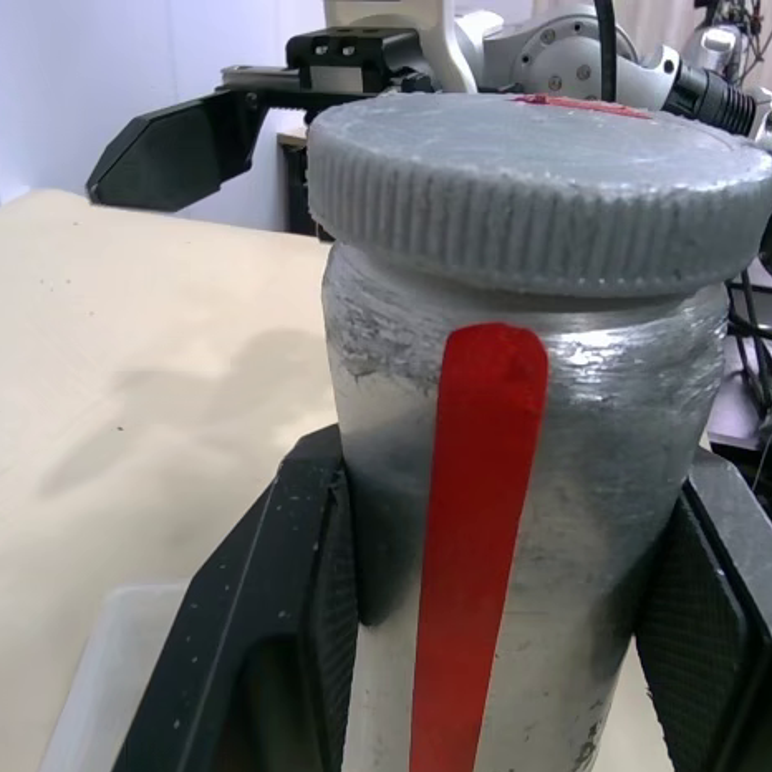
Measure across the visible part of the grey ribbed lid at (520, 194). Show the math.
Physical size ~ 4.4 cm
Edges: (308, 172), (766, 220)
Size in the image = sqrt((766 - 308)**2 + (220 - 172)**2) = 461 px
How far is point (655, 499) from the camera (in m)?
0.068
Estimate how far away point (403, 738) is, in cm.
8.4
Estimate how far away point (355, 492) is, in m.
0.074
